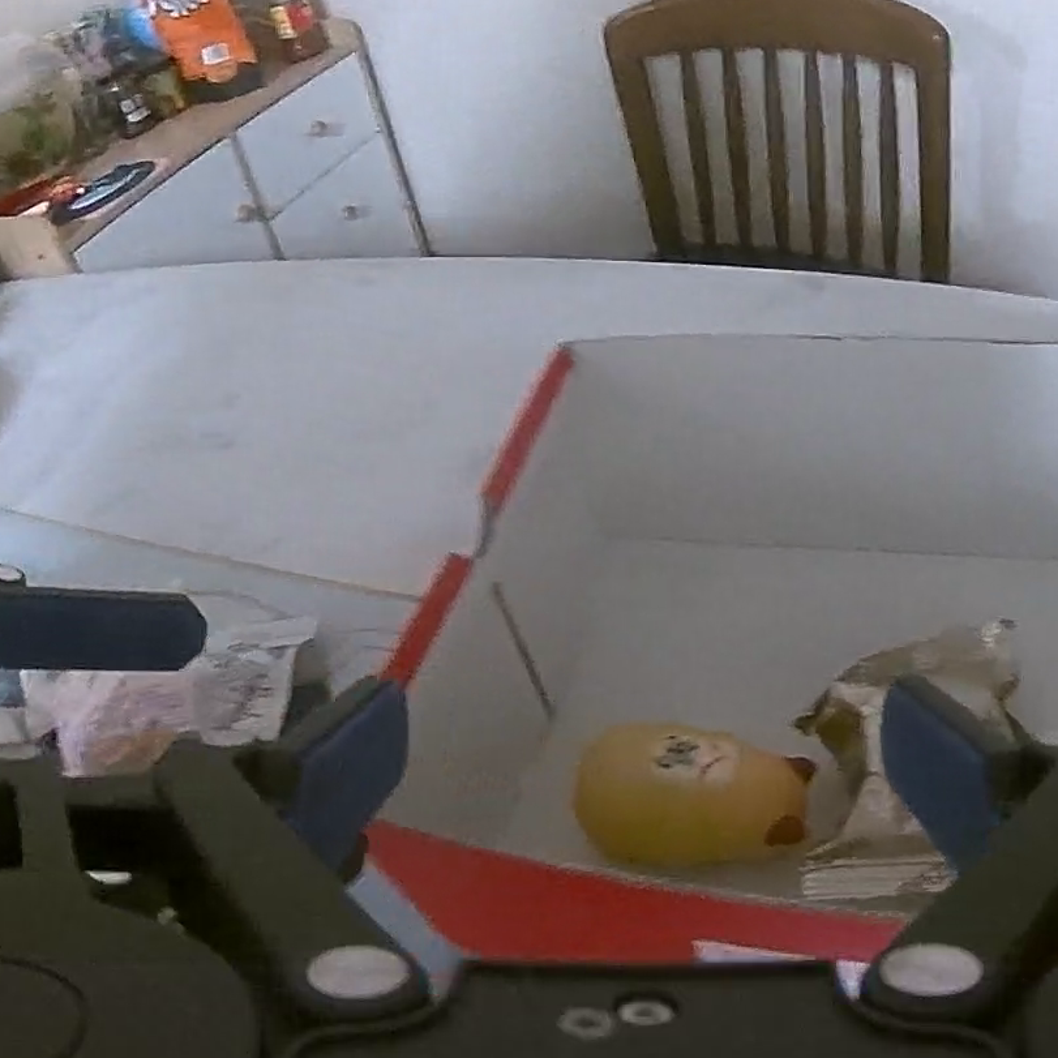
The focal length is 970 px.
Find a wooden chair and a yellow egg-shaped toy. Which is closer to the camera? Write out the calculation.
Wooden chair: pixel (779, 129), depth ~ 119.9 cm
Yellow egg-shaped toy: pixel (684, 796), depth ~ 28.8 cm
Depths: 28.8 < 119.9
Answer: yellow egg-shaped toy
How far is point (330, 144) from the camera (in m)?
1.30
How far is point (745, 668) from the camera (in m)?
0.38
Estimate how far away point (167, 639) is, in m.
0.20
